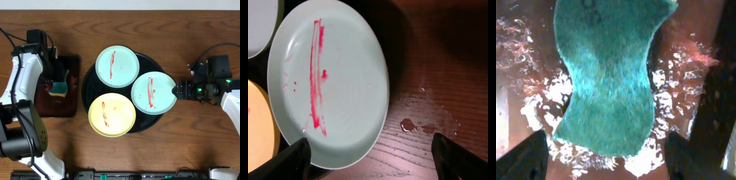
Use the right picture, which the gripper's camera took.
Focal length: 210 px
Fingertips: closer than 10 cm to the green sponge @ 608,66? Yes or no?
yes
